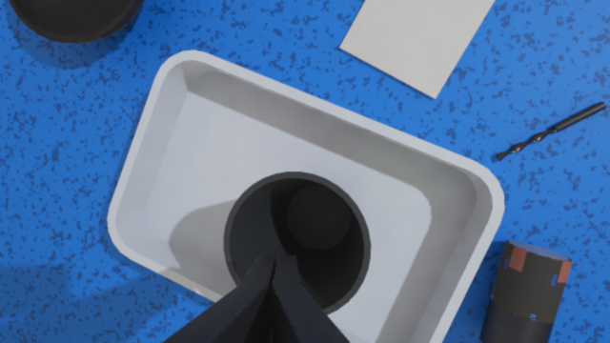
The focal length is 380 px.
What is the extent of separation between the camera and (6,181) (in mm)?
293

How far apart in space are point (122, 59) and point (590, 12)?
301 mm

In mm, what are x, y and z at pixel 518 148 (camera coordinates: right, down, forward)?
(128, -14, 224)

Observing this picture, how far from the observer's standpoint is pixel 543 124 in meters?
0.224

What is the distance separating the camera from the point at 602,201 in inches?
8.69

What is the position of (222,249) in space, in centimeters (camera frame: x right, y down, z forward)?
(-5.7, 5.4, 26.1)

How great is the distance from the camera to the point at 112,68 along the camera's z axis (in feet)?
0.892

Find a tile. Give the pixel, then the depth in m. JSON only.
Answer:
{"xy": [415, 38], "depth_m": 0.232}

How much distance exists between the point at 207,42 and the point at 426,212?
0.185m

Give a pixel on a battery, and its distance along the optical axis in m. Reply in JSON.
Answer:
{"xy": [525, 294], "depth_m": 0.201}

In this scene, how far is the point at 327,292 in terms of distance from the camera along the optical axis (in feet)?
0.606

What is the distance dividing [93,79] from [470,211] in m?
0.276

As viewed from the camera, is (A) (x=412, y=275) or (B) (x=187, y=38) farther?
(B) (x=187, y=38)

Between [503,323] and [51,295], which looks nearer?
[503,323]

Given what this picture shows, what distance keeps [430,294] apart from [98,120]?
26.2cm

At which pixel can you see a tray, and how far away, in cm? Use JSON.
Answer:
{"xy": [267, 133], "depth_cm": 25.1}

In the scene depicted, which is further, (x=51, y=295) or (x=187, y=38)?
(x=51, y=295)

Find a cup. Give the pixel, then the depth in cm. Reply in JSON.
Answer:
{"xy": [301, 233], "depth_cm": 24.6}

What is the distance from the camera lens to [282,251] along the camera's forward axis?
224 mm

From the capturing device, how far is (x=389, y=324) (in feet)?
0.799

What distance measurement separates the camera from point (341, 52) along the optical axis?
243 mm
